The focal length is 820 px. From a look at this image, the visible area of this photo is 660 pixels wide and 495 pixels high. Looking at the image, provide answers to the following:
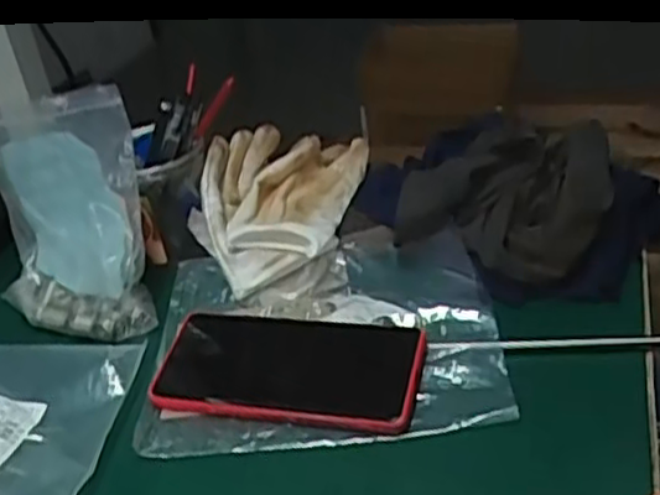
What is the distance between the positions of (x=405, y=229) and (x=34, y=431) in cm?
28.3

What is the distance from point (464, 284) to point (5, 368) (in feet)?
1.044

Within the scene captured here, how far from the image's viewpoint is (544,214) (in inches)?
21.34

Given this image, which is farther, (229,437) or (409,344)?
(409,344)

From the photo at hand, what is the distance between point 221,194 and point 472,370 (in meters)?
0.247

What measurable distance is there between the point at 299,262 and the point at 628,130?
5.550 ft

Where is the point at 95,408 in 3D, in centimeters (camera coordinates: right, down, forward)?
(-14.5, 10.0, 50.8)

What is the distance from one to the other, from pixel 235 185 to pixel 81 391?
22.1 centimetres

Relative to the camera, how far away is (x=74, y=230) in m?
0.600

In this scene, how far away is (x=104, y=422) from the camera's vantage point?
496 mm

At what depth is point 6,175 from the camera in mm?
622

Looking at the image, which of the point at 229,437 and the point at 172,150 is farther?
the point at 172,150

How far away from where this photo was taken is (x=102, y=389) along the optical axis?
52.1 centimetres

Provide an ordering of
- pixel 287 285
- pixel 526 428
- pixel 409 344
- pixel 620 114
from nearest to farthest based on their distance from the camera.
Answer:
pixel 526 428 < pixel 409 344 < pixel 287 285 < pixel 620 114

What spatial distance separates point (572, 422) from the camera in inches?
18.38

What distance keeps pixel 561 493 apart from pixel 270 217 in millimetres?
298

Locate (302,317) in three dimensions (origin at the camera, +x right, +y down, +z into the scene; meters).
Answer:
(-0.018, 0.047, 0.556)

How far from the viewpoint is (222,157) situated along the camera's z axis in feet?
2.164

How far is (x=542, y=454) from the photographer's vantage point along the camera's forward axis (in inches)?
18.34

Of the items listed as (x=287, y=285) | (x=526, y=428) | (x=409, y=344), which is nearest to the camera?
(x=526, y=428)

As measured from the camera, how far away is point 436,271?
1.900ft

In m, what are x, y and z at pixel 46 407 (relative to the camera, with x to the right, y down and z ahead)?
(-0.177, 0.100, 0.513)

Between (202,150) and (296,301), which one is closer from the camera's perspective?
(296,301)
